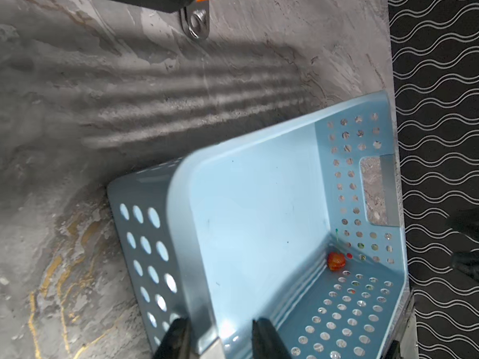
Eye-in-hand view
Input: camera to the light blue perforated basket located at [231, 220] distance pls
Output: 22.3cm
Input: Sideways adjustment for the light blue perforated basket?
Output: 0.5cm right
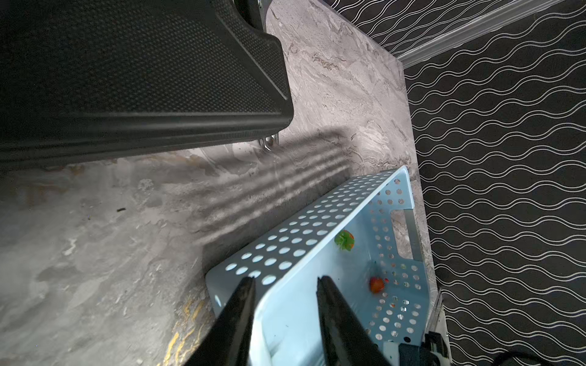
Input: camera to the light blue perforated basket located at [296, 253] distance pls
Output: 15.0cm
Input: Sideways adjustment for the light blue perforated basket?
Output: 0.5cm right
